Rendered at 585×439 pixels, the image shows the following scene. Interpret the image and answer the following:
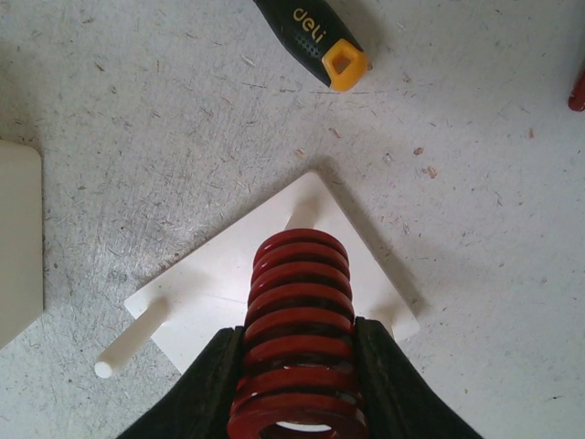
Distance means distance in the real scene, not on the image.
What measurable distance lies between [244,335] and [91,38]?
21.2cm

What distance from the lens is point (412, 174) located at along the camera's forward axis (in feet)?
0.681

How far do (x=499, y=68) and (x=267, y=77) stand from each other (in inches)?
4.96

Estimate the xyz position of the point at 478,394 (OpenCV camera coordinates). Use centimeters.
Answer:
(12.9, 12.1, 24.0)

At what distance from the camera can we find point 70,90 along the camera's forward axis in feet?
0.722

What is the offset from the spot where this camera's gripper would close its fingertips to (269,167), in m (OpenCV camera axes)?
(-0.014, -0.064, 0.122)

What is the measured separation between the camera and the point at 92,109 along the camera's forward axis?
8.73 inches

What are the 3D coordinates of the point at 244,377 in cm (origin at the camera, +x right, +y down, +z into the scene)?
(-1.1, 3.7, 8.2)

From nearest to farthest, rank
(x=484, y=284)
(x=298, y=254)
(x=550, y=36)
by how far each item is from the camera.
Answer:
(x=298, y=254) < (x=550, y=36) < (x=484, y=284)

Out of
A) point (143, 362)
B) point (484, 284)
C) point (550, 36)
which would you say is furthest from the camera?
point (143, 362)

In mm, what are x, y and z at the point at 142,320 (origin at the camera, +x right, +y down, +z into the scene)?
(-91, 63, 218)

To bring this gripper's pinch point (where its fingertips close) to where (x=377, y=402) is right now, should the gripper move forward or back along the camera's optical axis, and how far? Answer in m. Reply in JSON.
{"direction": "back", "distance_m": 0.030}

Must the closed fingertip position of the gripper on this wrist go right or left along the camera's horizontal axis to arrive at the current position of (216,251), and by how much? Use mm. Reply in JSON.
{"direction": "left", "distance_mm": 50}

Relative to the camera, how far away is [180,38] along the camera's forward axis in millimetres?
204

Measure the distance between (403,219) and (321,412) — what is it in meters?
0.161

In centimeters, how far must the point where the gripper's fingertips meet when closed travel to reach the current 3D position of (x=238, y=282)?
14.8

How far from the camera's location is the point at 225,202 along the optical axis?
0.745 ft

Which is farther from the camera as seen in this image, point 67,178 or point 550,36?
point 67,178

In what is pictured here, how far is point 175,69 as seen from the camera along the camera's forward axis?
8.23 inches

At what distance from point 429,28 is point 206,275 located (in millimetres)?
199

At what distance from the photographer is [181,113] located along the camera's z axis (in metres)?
0.216

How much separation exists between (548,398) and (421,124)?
202 millimetres

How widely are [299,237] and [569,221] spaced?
0.186m

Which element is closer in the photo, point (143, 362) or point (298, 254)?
point (298, 254)

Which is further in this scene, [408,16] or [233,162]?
[233,162]

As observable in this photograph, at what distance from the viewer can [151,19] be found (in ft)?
0.666

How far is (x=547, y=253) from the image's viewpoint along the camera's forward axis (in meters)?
0.210
